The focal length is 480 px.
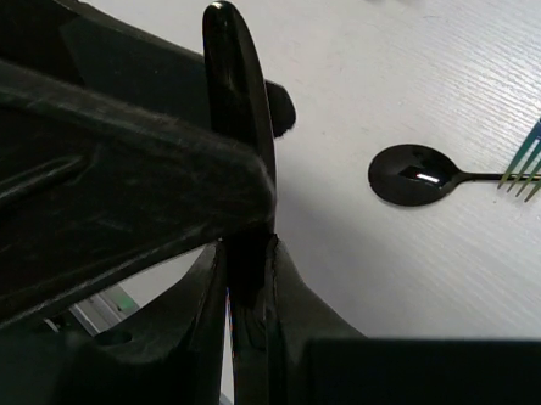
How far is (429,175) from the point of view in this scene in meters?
0.291

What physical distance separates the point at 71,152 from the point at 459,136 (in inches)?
10.37

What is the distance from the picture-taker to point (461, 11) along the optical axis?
298 millimetres

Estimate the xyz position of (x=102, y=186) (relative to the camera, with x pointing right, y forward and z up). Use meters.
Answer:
(-0.031, 0.089, 0.003)

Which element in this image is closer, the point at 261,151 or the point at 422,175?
the point at 261,151

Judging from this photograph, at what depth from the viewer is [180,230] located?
3.63 inches

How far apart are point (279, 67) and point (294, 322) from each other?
300mm

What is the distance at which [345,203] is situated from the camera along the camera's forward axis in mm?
330

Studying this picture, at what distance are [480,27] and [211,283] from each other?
0.269 m

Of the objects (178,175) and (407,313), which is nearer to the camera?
(178,175)

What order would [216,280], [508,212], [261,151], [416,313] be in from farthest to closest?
[416,313]
[508,212]
[261,151]
[216,280]

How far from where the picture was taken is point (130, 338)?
7.4cm

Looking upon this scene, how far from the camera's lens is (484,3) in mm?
293

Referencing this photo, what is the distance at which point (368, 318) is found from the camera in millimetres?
320

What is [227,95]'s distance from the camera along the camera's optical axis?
13.0 cm

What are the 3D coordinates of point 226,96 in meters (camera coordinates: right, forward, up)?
(-0.012, 0.130, 0.029)

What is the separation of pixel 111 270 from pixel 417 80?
0.877 feet
